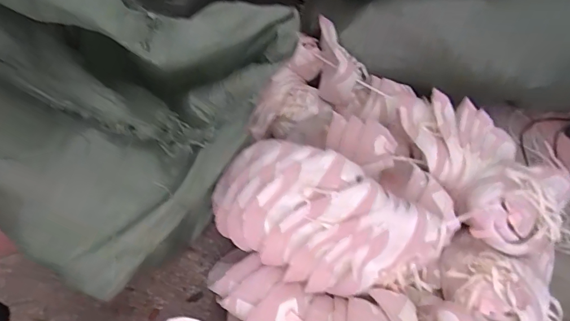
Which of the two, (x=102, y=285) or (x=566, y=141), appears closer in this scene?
(x=102, y=285)

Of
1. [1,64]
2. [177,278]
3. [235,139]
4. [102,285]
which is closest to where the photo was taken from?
[1,64]

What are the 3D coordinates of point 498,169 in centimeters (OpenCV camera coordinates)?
(39.8, 1.7, 80.1)

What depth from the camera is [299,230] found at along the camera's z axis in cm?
68.1

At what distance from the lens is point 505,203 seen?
756 mm

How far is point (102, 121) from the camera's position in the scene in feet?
2.29

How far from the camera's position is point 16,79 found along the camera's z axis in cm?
63.6

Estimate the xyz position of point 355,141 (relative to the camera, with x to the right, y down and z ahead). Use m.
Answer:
(0.150, -0.040, 0.899)

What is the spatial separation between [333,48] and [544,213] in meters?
0.57

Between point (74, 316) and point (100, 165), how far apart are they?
342mm

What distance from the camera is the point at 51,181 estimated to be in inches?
27.34

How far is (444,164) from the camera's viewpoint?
0.85 m

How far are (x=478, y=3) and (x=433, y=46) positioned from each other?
18.8 cm

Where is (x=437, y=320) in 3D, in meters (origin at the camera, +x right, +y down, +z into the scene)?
(0.244, 0.256, 0.683)

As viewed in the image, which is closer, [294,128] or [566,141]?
[294,128]

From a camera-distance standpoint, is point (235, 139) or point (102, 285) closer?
point (102, 285)

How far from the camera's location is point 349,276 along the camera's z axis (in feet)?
2.24

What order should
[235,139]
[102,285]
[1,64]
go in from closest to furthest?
[1,64] < [102,285] < [235,139]

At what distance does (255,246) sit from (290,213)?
0.08m

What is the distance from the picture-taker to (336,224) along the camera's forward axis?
2.217ft

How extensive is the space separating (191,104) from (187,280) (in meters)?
0.39

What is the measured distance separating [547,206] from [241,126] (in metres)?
0.56

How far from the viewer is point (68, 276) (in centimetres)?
70.2
